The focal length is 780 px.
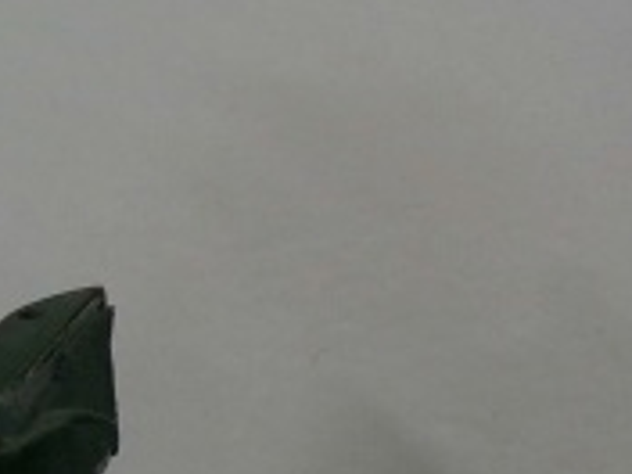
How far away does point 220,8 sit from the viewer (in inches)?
8.01

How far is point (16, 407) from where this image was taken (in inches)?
2.82

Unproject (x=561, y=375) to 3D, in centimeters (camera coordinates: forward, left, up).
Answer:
(15.4, -5.0, -2.8)

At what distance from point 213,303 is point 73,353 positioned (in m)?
0.073

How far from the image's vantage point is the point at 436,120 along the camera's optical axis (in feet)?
0.618

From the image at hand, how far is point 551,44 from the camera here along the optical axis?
0.205 meters

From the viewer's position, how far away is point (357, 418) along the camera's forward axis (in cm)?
14.7

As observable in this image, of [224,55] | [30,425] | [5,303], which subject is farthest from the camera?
[224,55]

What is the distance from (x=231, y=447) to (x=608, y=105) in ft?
0.410

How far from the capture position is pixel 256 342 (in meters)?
0.154

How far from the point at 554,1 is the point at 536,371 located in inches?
4.32

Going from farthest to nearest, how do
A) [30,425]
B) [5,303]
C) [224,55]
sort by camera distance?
[224,55]
[5,303]
[30,425]

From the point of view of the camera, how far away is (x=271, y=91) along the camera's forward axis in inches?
7.45

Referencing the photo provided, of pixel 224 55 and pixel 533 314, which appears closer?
pixel 533 314

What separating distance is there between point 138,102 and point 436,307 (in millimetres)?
84

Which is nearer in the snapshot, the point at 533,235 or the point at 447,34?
the point at 533,235

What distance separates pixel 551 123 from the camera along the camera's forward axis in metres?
0.190

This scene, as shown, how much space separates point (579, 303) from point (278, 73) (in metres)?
0.089

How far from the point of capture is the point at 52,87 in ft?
0.610

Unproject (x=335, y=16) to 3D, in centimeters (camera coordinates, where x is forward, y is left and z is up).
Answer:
(20.5, -0.5, 5.6)

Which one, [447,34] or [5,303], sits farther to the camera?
[447,34]

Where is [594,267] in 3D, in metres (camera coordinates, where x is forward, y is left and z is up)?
(0.169, -0.061, -0.007)
